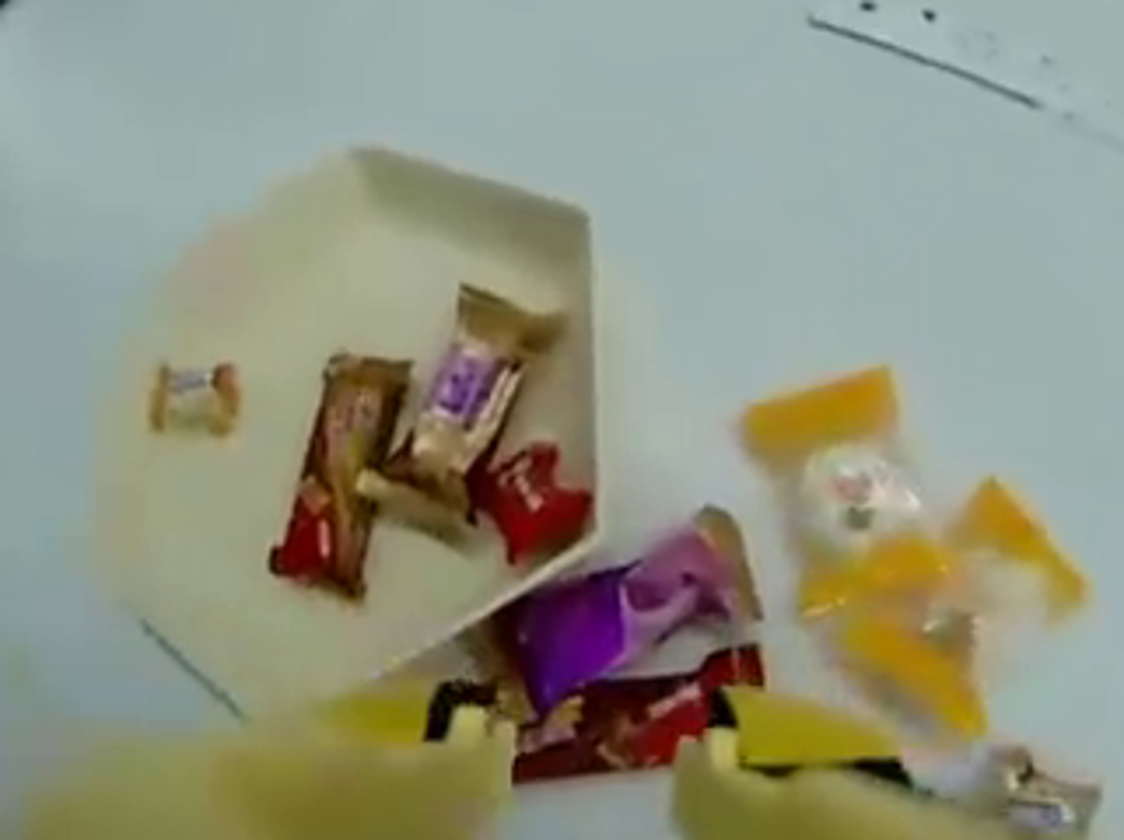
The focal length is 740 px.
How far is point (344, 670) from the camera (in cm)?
21.1
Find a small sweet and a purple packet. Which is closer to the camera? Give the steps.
Small sweet: pixel (327, 533), depth ≈ 22.0 cm
Purple packet: pixel (583, 628), depth ≈ 19.2 cm
Compare the depths: 19.2 < 22.0
Closer: purple packet
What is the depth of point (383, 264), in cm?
28.6
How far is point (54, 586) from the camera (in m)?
0.247
